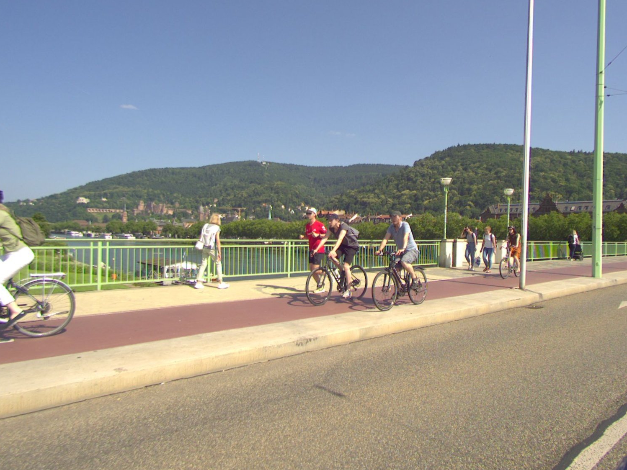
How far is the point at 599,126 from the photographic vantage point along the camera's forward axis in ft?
48.2

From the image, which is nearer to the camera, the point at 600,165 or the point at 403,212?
the point at 403,212

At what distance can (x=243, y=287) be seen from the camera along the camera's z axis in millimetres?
9766

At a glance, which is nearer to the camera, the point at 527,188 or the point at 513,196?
the point at 527,188

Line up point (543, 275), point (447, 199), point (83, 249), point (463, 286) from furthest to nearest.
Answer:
point (447, 199) → point (543, 275) → point (463, 286) → point (83, 249)

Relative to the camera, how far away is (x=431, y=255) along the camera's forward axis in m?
16.1

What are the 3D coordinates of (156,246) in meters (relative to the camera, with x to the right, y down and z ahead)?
(-3.54, 0.26, 9.45)

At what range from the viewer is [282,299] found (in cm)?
814

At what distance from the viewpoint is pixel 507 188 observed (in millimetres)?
19960

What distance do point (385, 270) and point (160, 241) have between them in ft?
16.6

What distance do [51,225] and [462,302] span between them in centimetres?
722

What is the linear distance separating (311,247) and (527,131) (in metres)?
6.52

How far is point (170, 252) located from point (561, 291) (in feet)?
32.9

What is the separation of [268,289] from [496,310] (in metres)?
4.91

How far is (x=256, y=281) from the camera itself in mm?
10674

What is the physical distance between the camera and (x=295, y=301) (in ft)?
26.2

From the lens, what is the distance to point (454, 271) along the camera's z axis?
47.7 feet

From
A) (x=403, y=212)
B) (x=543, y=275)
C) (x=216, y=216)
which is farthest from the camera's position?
(x=543, y=275)

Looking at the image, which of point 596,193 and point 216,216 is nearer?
point 216,216

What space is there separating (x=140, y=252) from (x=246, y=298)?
274cm

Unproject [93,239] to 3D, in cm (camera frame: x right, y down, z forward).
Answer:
(-454, 8, 863)

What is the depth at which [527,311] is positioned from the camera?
8.58m

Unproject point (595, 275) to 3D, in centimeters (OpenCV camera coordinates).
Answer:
(1007, 138, 1474)
